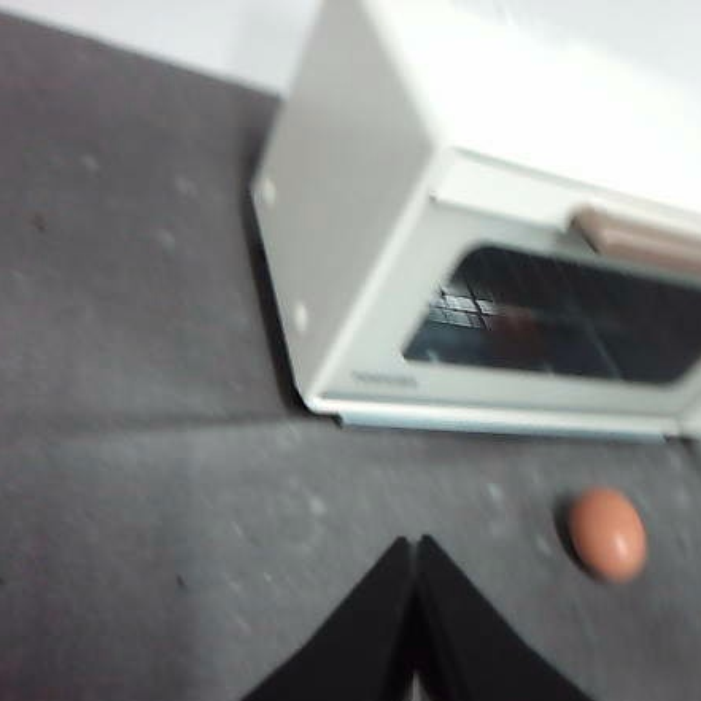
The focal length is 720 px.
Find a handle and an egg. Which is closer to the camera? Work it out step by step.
Handle: pixel (614, 237), depth ≈ 33.1 cm
Egg: pixel (606, 528), depth ≈ 44.8 cm
Compare the depths: 33.1 < 44.8
Answer: handle
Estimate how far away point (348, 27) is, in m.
0.395
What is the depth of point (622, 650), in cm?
42.3
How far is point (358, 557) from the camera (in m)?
0.389
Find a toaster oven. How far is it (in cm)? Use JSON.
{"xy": [525, 237], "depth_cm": 35.3}
